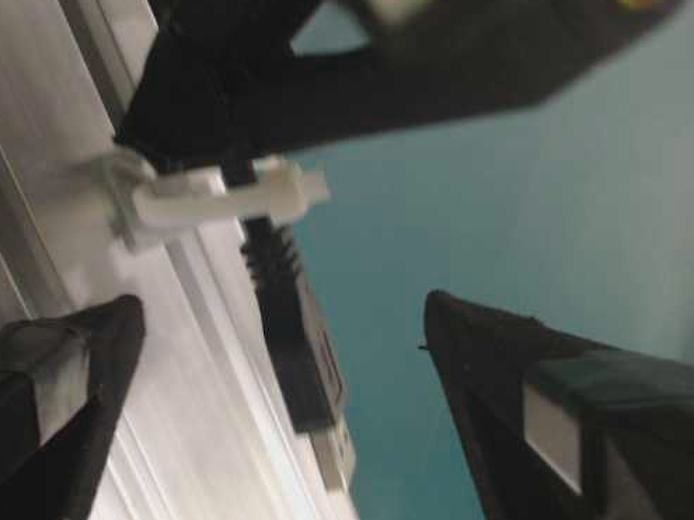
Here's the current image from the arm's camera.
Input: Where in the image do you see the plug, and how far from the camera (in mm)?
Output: (304, 363), 144 millimeters
